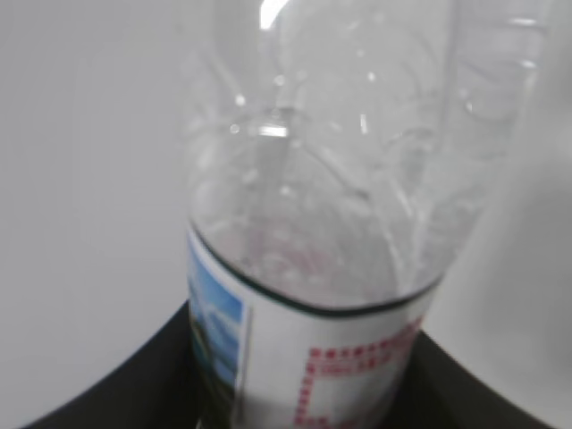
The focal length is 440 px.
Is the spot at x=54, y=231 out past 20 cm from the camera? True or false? true
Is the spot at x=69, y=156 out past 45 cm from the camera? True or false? false
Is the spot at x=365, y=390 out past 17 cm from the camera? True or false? false
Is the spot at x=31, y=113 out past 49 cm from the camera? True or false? false
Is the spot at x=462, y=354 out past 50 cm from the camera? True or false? false
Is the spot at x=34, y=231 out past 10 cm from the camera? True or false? true
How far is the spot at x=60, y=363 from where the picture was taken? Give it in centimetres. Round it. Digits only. 30
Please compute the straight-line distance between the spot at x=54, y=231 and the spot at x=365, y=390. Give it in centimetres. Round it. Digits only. 28
